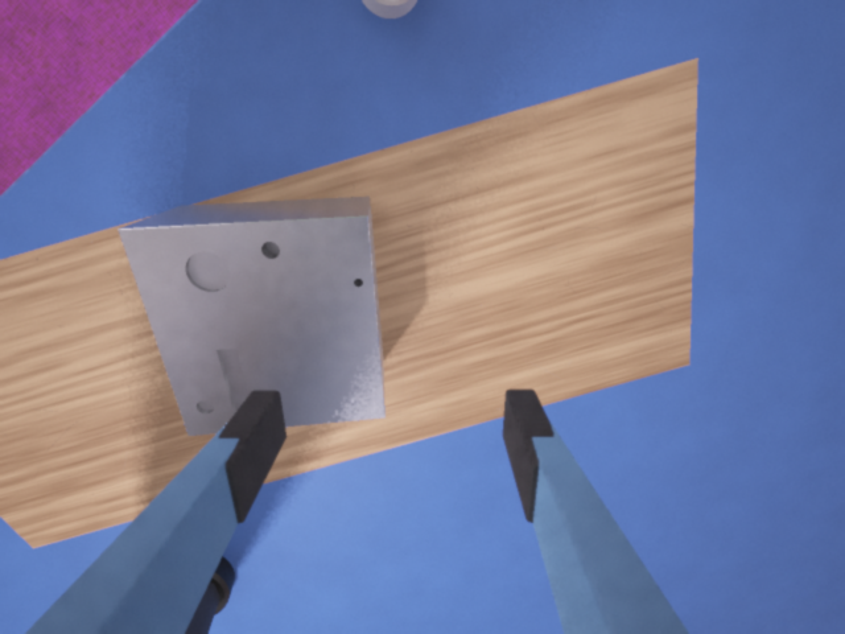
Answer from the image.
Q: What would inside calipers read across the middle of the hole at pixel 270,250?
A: 9 mm.
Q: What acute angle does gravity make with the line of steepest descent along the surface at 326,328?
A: 90°.
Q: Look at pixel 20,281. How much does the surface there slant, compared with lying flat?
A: 0°.
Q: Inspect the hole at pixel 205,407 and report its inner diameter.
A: 10 mm.
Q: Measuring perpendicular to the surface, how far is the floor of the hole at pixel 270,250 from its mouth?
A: 10 mm.
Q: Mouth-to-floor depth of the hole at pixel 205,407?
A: 3 mm.
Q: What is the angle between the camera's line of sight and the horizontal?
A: 65°.
